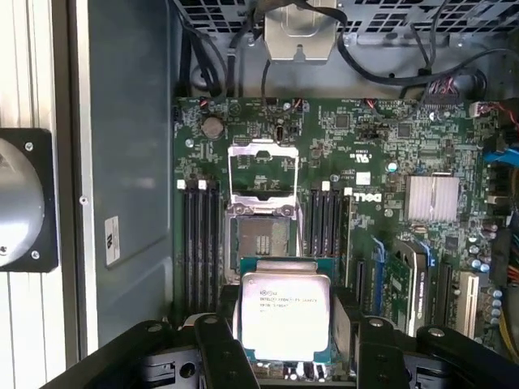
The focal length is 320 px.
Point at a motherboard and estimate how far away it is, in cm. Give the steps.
Pixel: (298, 180)
Endpoints: (174, 207), (500, 227)
Apparent size = √((500 − 174)² + (227 − 207)²) = 327 px
Actual size ≈ 31.3 cm
Depth = focal length × actual size ÷ apparent size = 320 × 31.3 ÷ 327 = 30.6 cm
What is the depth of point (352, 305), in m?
0.129
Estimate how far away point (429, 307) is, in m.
0.309
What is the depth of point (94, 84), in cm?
17.0
